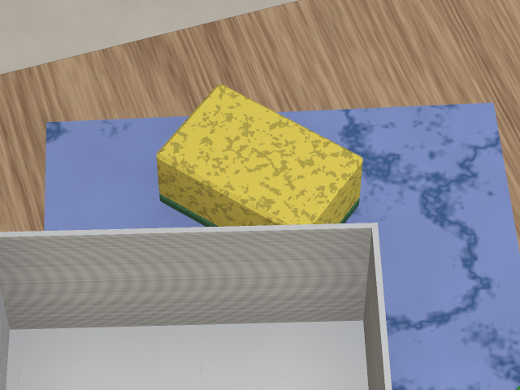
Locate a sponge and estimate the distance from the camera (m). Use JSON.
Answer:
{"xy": [255, 167], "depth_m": 0.871}

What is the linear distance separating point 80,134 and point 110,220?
6.0cm

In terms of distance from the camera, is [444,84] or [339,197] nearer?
[339,197]

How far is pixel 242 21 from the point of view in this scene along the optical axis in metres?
0.98

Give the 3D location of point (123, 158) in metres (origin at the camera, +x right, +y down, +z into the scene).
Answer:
(-0.073, -0.019, 0.926)

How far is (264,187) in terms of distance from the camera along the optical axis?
86.4cm

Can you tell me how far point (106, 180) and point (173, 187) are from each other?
0.153 feet

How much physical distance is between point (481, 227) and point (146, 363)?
0.624ft

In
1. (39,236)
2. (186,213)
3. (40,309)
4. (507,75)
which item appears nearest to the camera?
(39,236)

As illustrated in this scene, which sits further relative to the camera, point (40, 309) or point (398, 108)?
point (398, 108)

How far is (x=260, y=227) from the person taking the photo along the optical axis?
79.7 cm

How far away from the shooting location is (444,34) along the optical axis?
0.98 meters

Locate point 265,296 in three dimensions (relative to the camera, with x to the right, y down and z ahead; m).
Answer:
(0.003, 0.050, 0.842)

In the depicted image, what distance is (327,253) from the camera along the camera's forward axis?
81.3 cm

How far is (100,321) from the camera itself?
85.6 centimetres

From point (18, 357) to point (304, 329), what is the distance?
0.14 m

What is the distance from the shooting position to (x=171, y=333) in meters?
0.86

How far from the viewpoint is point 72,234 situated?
79.5 cm
